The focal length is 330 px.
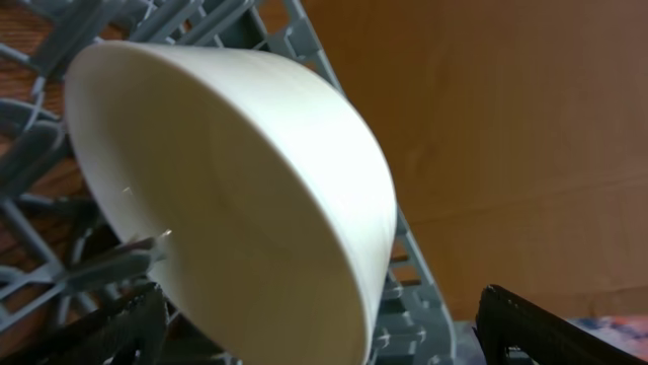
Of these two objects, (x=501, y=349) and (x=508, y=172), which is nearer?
(x=501, y=349)

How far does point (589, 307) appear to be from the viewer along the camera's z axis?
0.48 m

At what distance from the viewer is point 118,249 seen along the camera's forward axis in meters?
0.13

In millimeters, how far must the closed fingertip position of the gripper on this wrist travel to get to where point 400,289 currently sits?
282

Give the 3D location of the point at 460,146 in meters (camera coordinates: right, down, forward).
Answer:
(0.198, -0.049, 0.466)

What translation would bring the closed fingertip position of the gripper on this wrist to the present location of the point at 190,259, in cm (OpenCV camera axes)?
(-4.7, -0.6, 2.5)

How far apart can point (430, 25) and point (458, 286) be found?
410 mm

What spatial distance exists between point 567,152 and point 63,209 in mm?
518

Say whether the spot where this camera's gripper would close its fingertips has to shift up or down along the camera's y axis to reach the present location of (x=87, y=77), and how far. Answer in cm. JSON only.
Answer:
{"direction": "up", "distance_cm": 6.1}

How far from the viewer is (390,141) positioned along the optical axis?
19.83 inches

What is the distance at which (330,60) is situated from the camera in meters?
0.49

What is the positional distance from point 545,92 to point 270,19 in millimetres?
345

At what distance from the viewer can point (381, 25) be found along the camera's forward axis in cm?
45.1

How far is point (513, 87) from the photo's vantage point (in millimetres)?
416

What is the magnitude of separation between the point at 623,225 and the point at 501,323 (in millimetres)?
490

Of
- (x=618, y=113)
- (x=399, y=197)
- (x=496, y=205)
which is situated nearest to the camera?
(x=618, y=113)

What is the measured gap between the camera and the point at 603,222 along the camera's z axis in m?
0.43

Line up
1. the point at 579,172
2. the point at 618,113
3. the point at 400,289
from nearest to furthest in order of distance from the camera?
the point at 400,289
the point at 618,113
the point at 579,172

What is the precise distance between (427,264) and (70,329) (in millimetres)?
555

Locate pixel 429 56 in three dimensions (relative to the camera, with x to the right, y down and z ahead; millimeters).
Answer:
(147, -168, 441)

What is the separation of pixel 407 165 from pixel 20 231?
0.45 m

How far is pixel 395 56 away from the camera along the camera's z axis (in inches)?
18.02

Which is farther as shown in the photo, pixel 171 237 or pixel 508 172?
pixel 508 172

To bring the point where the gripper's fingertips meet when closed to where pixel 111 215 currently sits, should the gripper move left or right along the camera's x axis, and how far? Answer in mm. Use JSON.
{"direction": "left", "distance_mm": 77}

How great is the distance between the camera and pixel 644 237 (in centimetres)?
42.2

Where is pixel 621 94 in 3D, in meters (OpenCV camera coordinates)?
(0.348, -0.100, 0.378)
